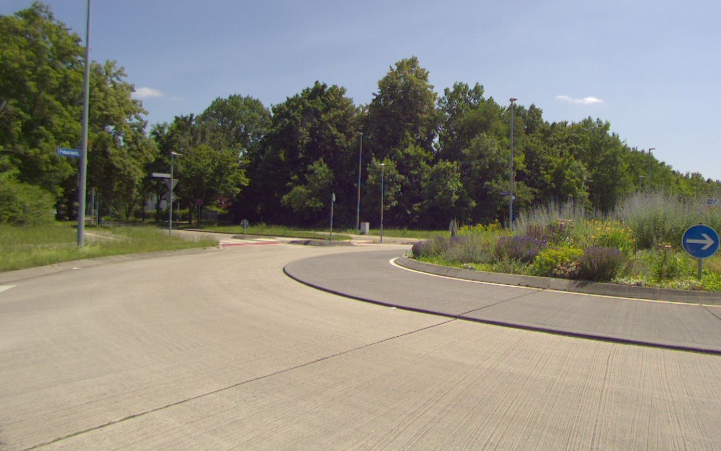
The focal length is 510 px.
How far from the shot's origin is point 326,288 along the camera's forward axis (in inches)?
355

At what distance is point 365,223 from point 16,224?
2695cm

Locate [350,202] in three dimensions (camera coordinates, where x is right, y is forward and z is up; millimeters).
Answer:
(-994, 54259, 2333)

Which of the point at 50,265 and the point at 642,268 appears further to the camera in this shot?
the point at 50,265

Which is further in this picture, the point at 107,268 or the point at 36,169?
the point at 36,169

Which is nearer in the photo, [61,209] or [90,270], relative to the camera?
[90,270]

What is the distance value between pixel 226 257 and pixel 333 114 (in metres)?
45.9

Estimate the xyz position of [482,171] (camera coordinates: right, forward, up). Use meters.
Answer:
(12.70, 52.21, 5.45)

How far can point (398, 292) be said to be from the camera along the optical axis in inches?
329

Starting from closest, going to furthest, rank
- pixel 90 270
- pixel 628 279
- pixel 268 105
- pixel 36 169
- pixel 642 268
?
pixel 628 279 → pixel 642 268 → pixel 90 270 → pixel 36 169 → pixel 268 105

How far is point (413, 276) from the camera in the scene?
10.2 metres

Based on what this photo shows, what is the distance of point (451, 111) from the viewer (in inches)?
2195

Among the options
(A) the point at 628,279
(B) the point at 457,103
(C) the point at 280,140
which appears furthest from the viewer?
(C) the point at 280,140

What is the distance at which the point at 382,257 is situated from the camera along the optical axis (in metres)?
14.6

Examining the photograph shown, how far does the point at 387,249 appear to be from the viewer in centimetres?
1830

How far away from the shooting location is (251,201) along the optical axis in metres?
66.6

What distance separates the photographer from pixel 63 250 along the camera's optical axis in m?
13.9

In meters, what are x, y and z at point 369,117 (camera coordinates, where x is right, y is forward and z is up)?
(1.05, 56.84, 11.62)

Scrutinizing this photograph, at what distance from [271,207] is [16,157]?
112 ft

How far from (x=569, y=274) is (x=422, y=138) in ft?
153

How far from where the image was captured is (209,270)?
38.0 ft

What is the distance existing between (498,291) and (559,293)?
976 millimetres

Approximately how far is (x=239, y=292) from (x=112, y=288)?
243cm
